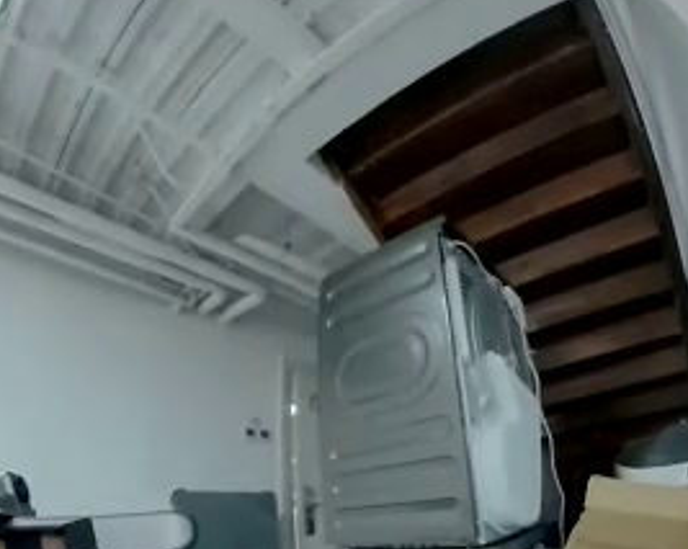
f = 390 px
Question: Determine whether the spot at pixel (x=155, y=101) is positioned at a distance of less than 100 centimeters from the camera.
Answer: Nope.

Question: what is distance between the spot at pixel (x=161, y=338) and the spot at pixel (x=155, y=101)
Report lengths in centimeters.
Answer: About 127.1 centimeters.

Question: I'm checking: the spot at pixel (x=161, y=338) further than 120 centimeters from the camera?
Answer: Yep.

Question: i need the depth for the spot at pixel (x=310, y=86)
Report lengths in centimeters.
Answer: About 146.5 centimeters.

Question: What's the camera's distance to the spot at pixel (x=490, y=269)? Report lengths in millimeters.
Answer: About 1202 millimeters.

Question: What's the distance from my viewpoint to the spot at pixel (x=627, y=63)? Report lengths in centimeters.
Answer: About 130.8 centimeters.

